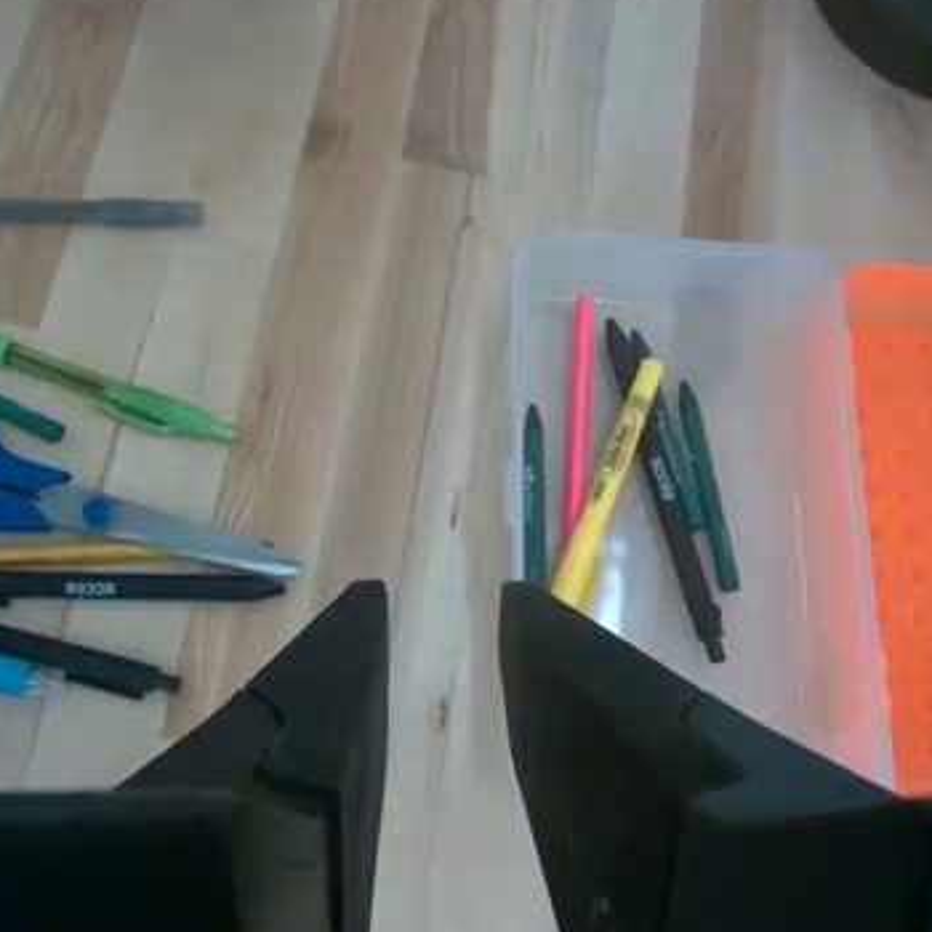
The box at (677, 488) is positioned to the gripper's right.
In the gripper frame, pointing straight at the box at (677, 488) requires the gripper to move down.
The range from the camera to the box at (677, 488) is 34.6 cm.
